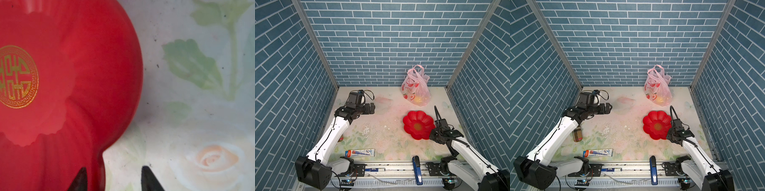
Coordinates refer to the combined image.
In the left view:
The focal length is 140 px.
TCP correction for the red flower-shaped plate near 16,70 = left 9.0 cm and up 4.4 cm
the red flower-shaped plate near 16,70 observed depth = 13.5 cm
